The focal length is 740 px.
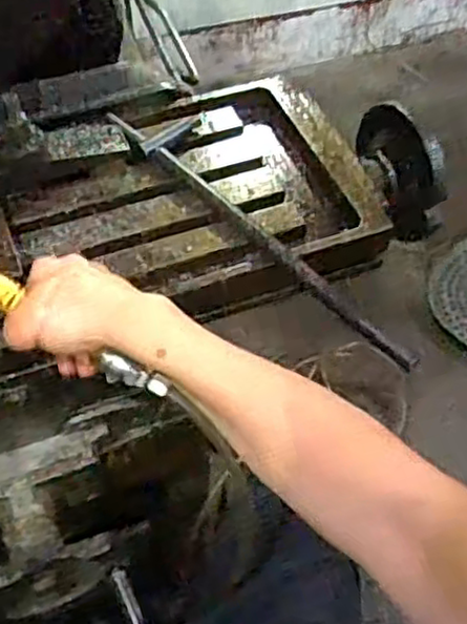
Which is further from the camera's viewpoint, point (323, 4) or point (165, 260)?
point (323, 4)

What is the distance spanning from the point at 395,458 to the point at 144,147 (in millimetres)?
407

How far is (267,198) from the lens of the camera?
27.86 inches

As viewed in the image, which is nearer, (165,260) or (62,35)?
(165,260)

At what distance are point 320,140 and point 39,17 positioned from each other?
0.380 metres

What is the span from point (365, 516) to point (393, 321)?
4.436 feet

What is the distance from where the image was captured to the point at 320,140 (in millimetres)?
747

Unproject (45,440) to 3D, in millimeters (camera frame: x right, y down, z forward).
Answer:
(-184, 124, 717)

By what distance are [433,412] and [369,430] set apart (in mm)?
1325

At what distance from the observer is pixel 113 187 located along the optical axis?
2.256ft

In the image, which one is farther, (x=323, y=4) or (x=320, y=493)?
(x=323, y=4)

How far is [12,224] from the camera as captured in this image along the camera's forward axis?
2.143 feet

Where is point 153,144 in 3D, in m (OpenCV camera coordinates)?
(-0.078, -0.163, 0.702)

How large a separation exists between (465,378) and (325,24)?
3.678 feet

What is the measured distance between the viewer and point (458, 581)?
14.76 inches

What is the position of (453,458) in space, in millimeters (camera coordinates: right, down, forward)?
(490, 324, 1693)

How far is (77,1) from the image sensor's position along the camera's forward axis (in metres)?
0.851

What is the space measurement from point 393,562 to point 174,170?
41.9 cm

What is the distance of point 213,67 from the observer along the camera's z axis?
7.002ft

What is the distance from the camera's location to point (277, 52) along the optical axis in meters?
2.164

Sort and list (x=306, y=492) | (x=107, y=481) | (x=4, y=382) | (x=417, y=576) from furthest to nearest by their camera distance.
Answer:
1. (x=107, y=481)
2. (x=4, y=382)
3. (x=306, y=492)
4. (x=417, y=576)

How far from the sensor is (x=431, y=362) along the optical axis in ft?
5.534

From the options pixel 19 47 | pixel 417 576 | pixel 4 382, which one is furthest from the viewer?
pixel 19 47
